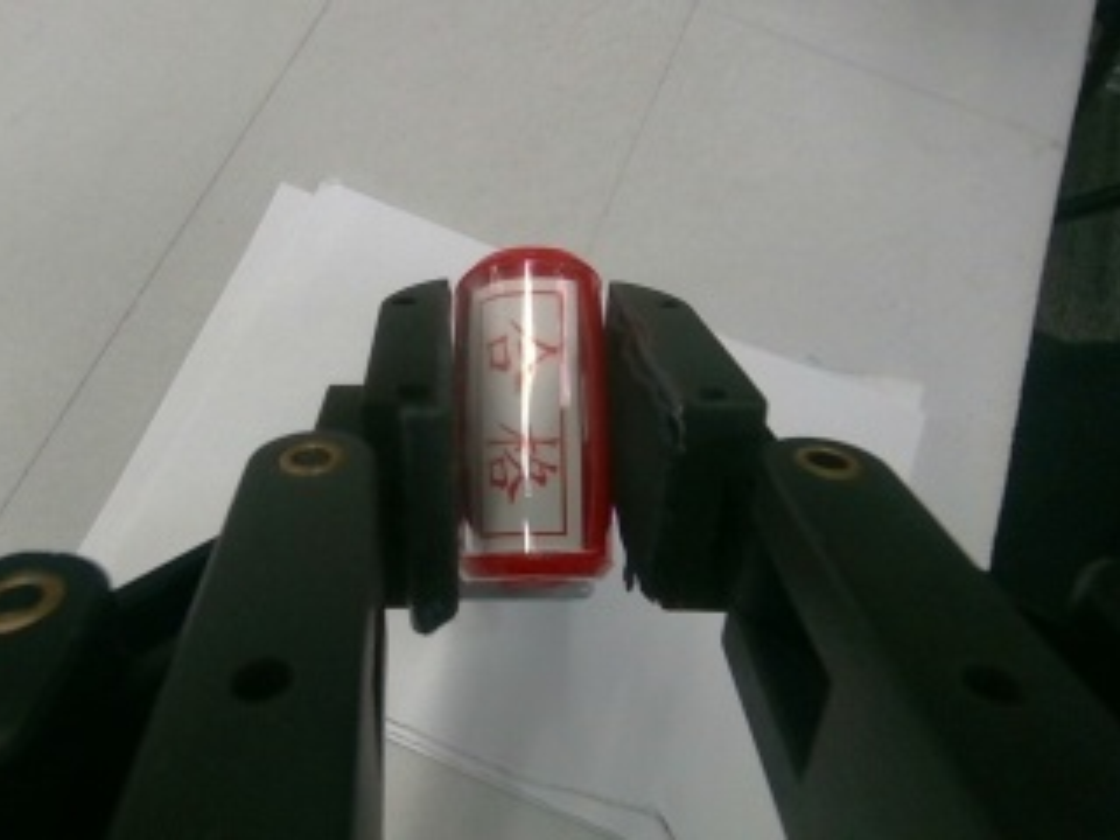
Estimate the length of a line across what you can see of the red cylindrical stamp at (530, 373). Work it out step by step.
Actual size ≈ 4.7 cm
Opposite edges: (526, 249), (538, 581)
Apparent size = √((538 − 526)² + (581 − 249)²) = 332 px
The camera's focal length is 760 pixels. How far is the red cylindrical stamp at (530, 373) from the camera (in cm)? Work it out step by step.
Distance = focal length × actual size / apparent size = 760 × 4.7 / 332 = 10.8 cm
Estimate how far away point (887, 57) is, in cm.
21.3
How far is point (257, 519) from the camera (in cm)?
7.0
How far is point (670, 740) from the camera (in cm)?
15.0
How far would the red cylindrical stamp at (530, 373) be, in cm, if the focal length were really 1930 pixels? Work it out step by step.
Distance = focal length × actual size / apparent size = 1930 × 4.7 / 332 = 27.3 cm
